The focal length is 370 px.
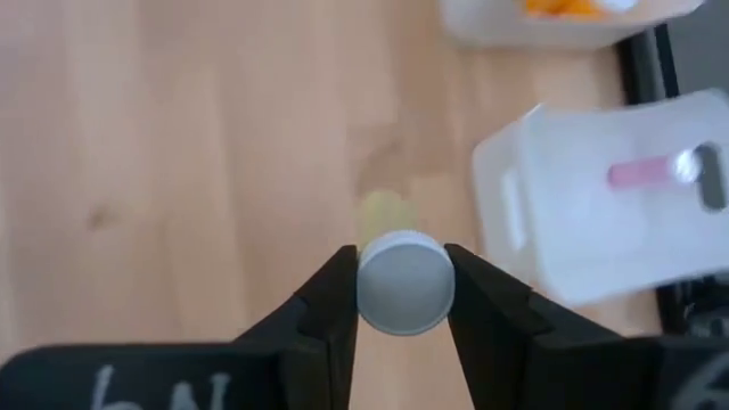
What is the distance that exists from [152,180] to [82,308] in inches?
3.81

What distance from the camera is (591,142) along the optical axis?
1.137ft

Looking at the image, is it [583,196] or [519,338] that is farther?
[583,196]

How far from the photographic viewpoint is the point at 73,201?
25.1cm

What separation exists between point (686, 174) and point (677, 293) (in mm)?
124

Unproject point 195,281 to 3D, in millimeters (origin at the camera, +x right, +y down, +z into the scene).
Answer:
(-124, 55, 266)

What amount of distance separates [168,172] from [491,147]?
24.7cm

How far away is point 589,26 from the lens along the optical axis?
29.7 centimetres

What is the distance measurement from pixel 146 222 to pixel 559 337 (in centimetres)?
27.6

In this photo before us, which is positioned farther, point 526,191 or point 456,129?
point 456,129

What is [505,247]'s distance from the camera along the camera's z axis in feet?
0.927

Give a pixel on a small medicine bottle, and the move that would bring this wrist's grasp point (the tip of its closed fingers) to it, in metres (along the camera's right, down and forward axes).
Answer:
(404, 283), offset (-0.001, 0.001, -0.017)

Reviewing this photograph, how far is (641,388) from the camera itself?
3.7 cm

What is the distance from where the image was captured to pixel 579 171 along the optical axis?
0.344m

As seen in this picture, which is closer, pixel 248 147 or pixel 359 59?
pixel 248 147

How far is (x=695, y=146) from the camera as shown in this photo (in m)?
0.313

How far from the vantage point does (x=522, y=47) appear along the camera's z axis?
332 mm

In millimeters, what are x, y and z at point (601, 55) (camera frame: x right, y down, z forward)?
(239, -153, 370)
